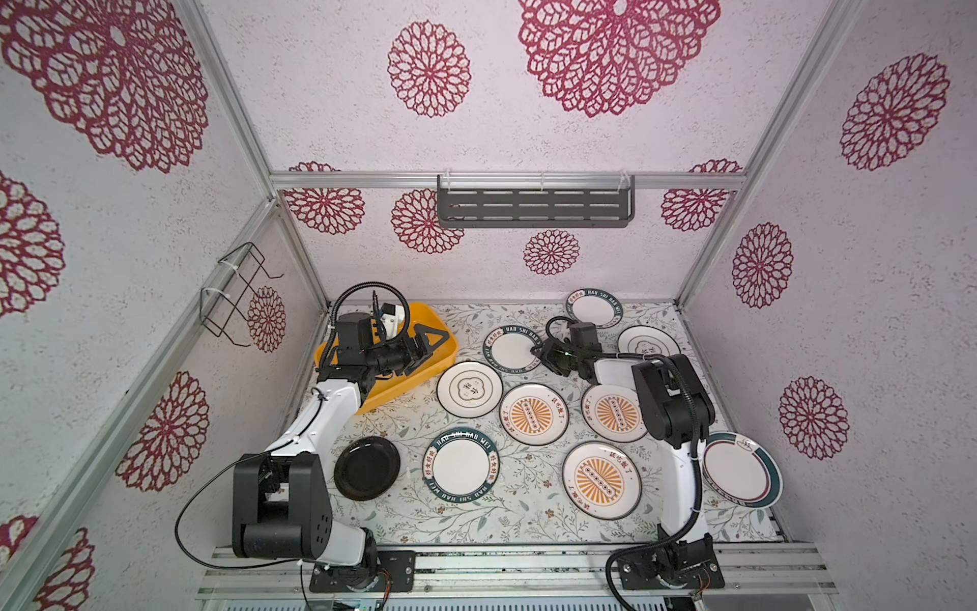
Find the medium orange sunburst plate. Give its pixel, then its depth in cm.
(535, 414), 97.7 cm
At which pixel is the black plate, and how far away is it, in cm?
(368, 466), 88.3 cm
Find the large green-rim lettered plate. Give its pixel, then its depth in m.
(460, 465), 0.893 m
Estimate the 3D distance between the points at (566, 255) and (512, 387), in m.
0.446
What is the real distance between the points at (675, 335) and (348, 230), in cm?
102.3
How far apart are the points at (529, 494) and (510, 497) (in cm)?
4.4
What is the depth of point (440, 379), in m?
1.033
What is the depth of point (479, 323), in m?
1.189
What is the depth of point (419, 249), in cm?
113.6
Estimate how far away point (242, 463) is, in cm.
43.3
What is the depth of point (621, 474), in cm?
88.0
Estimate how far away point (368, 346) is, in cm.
70.3
